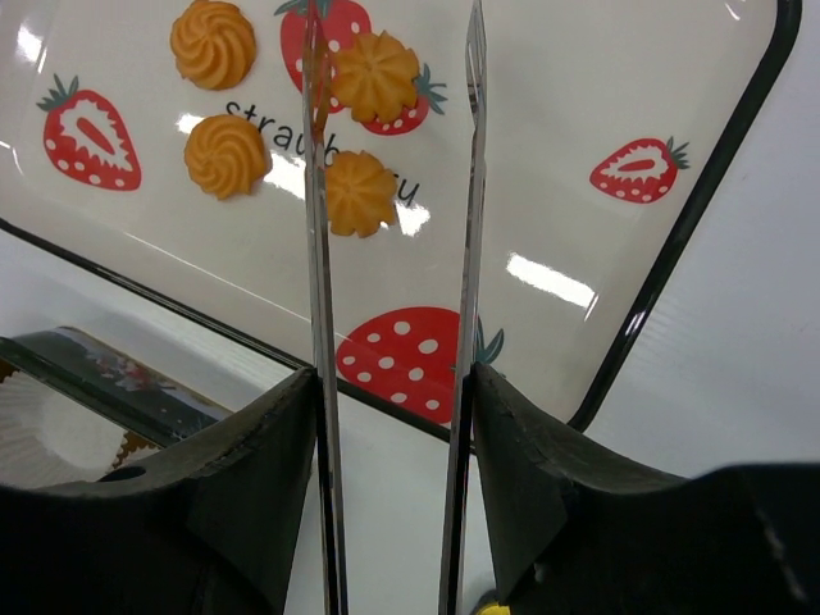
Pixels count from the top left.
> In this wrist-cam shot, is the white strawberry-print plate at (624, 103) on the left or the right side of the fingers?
right
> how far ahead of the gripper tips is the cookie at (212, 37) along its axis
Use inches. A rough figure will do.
Roughly 7 in.
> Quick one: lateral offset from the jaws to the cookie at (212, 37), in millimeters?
Roughly 91 mm to the left.
